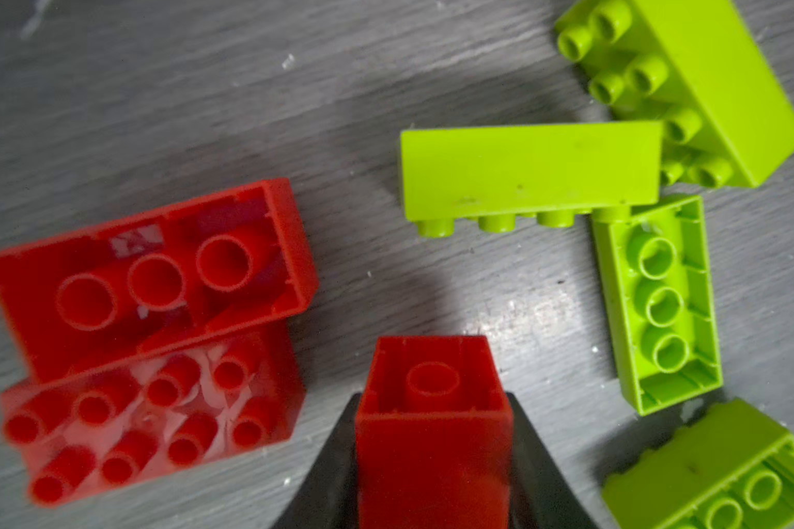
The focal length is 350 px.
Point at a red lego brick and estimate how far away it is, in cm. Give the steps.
Location: (433, 417)
Opposite edges: (356, 438), (512, 438)
Size in pixels = 512 − 356 = 156 px
Physical size ≈ 3.2 cm
Depth = focal length × physical size / size in pixels = 350 × 3.2 / 156 = 7.2 cm
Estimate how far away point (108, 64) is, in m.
0.094
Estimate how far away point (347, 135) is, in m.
0.104
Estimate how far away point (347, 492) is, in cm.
6.7
